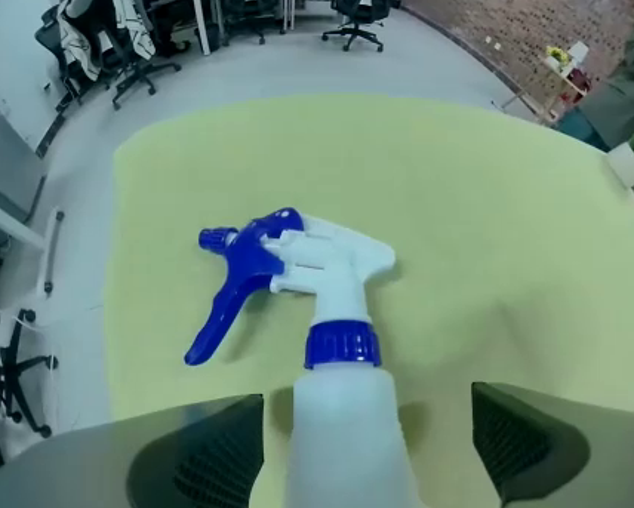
Please tell me the depth of the point at (464, 98) as seen from the camera. I need it in m. Number only.
1.69
I'd like the distance from the camera to the point at (486, 97). I need it in m. Number only.
1.81
So how far away from us is the point at (375, 85) in this picture? I need it in m. Number only.
1.59
Which one is more in the foreground, the point at (371, 86) or the point at (536, 110)?
point at (371, 86)
Measure the straight-line distance from the point at (371, 86) to the point at (375, 85). I need it in m. Number only.
0.06
How far from the point at (536, 110) is the point at (486, 97)? I need it in m. Number only.
0.94
